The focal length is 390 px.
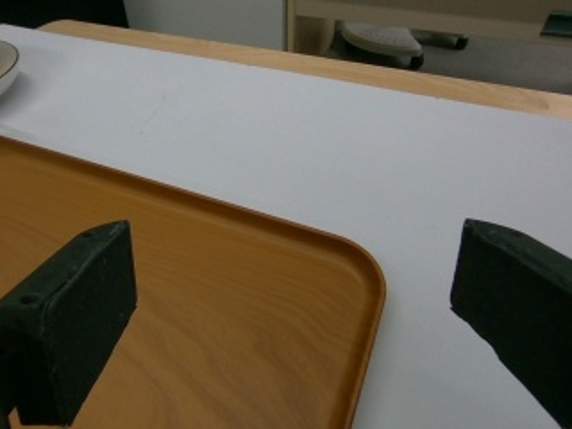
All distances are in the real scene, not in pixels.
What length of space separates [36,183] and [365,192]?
0.245 meters

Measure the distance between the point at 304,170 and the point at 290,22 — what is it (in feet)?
4.088

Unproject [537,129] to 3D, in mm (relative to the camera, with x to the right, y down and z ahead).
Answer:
(212, -72, 343)

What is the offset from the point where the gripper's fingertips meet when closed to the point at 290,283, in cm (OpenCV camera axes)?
(0.1, 3.3, 11.0)

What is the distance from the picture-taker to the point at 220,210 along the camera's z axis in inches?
10.08

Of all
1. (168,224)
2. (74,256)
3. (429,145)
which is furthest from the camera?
(429,145)

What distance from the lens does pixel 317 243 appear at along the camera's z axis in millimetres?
240

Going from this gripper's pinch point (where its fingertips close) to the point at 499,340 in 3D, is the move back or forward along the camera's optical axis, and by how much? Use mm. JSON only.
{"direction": "back", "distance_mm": 22}

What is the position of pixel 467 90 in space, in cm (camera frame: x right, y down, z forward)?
(19.0, -13.1, 42.1)

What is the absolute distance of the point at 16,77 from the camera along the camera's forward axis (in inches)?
16.32

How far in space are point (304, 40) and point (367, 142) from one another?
4.434ft

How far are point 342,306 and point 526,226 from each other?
141 mm

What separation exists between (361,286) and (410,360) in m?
0.045

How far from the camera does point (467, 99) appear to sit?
16.01 inches

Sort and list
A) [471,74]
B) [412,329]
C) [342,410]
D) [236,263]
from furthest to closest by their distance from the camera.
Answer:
[471,74] → [236,263] → [412,329] → [342,410]

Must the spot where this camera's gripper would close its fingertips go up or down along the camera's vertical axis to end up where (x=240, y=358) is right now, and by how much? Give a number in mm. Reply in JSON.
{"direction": "down", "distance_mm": 64}

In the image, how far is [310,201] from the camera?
27.5 centimetres

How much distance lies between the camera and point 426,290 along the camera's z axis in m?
0.224

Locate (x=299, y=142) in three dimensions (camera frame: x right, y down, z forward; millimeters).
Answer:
(11, -60, 326)

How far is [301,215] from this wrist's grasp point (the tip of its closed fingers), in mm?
152

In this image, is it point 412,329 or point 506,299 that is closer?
point 506,299

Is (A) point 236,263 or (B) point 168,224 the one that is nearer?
(A) point 236,263

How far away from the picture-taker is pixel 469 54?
1.827 meters

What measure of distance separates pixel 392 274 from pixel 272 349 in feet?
0.278

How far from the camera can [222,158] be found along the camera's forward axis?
309mm

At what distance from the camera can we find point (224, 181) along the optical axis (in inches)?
11.36

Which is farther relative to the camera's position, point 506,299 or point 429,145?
point 429,145
